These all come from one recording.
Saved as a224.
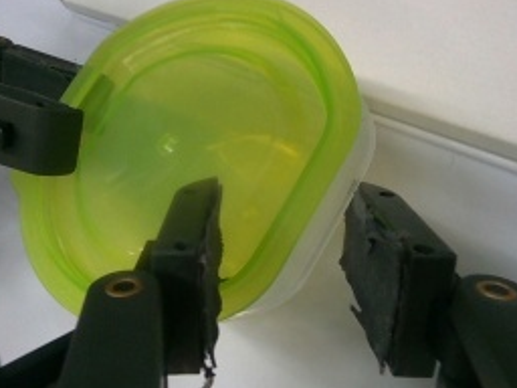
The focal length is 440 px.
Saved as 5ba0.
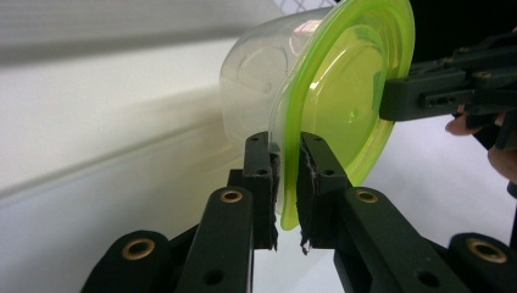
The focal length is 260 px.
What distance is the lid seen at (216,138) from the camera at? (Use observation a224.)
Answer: 13.3 centimeters
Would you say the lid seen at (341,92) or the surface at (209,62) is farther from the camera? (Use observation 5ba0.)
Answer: The surface at (209,62)
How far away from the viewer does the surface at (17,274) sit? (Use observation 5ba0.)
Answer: 12.1 centimeters
